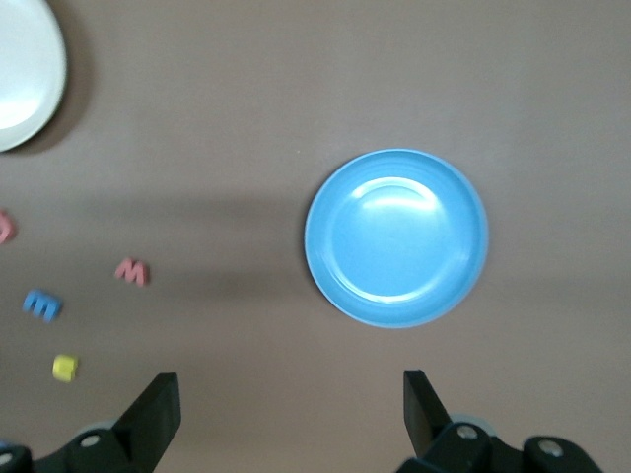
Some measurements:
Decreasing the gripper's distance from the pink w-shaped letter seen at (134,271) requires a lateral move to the left.
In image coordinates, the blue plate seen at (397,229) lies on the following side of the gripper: right.
